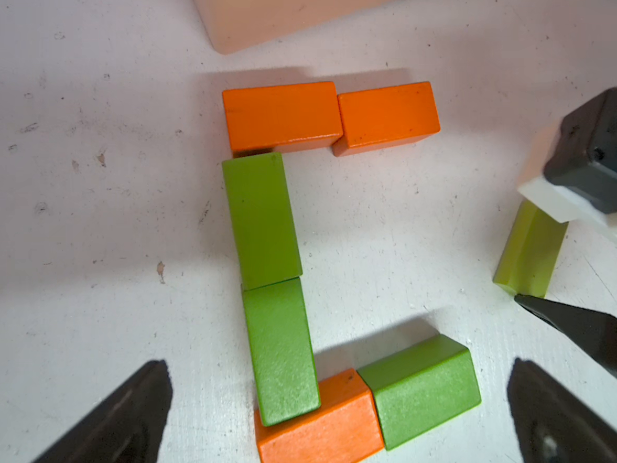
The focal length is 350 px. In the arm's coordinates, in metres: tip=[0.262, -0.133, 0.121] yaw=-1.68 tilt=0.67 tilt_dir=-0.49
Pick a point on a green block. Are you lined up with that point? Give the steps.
Green block: pixel (423, 383)
Going straight down, the gripper lands at: (288, 318)
Offset right in the image ≈ 0.071 m
Offset up in the image ≈ -0.034 m
Image right, in the arm's axes = (cos(yaw), sin(yaw)) = (cos(-1.68), sin(-1.68)) = (-0.109, -0.994)
Image up, in the arm's axes = (-sin(yaw), cos(yaw)) = (0.994, -0.109)
Move = offset right × image right + offset up × image up = 0.071 × (-0.109, -0.994) + (-0.034) × (0.994, -0.109) = (-0.042, -0.067) m
New position = tip + move = (0.262, -0.133) + (-0.042, -0.067) = (0.220, -0.200) m
Length of the move = √((-0.042)² + (-0.067)²) = 0.079 m
Lined up (within 0.02 m)? 0.079 ≥ 0.02, so no
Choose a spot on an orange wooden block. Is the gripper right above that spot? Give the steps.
Orange wooden block: pixel (388, 116)
Going straight down, the gripper lands at: (288, 318)
Offset right in the image ≈ 0.052 m
Offset up in the image ≈ 0.097 m
Image right, in the arm's axes = (cos(yaw), sin(yaw)) = (cos(-1.68), sin(-1.68)) = (-0.109, -0.994)
Image up, in the arm's axes = (-sin(yaw), cos(yaw)) = (0.994, -0.109)
Move = offset right × image right + offset up × image up = 0.052 × (-0.109, -0.994) + 0.097 × (0.994, -0.109) = (0.091, -0.062) m
New position = tip + move = (0.262, -0.133) + (0.091, -0.062) = (0.353, -0.195) m
Length of the move = √(0.091² + (-0.062)²) = 0.110 m
Lined up (within 0.02 m)? 0.110 ≥ 0.02, so no
